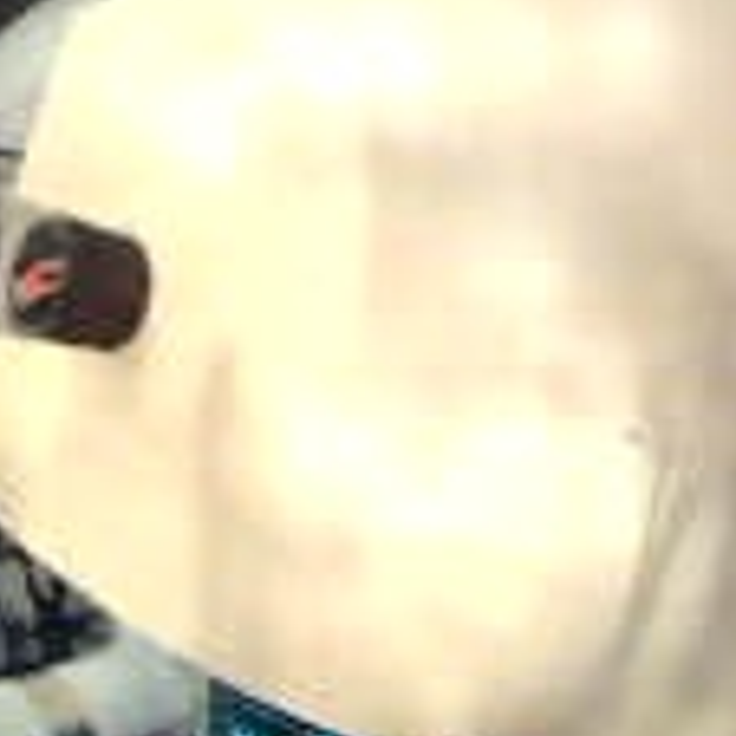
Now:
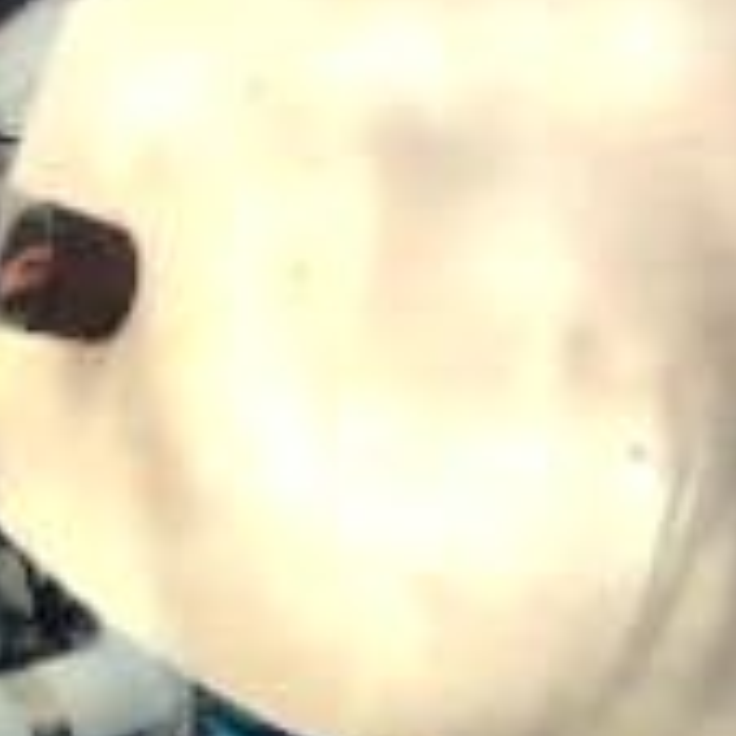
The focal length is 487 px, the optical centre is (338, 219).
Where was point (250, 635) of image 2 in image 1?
[264, 631]
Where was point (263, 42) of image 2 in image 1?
[265, 57]
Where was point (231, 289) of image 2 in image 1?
[239, 298]
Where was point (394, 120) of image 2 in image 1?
[393, 133]
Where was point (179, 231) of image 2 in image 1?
[181, 241]
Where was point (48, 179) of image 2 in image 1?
[55, 191]
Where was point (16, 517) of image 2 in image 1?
[30, 523]
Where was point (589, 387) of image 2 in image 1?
[580, 386]
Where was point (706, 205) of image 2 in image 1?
[691, 210]
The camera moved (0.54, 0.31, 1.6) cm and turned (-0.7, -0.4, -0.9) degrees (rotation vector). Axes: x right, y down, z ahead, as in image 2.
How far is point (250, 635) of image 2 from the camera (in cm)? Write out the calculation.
Match in image 1: (264, 631)
Lens distortion: too large to triangulate
Depth ≈ 27.8 cm
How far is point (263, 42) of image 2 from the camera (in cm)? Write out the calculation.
Match in image 1: (265, 57)
Lens distortion: small
With the camera's turn undone = (265, 57) rotated by (0.7, 0.4, 0.9) degrees = (271, 49)
Shift in x = 271 - 263 = 8 px, too small to triangulate
Depth ≈ 43.8 cm
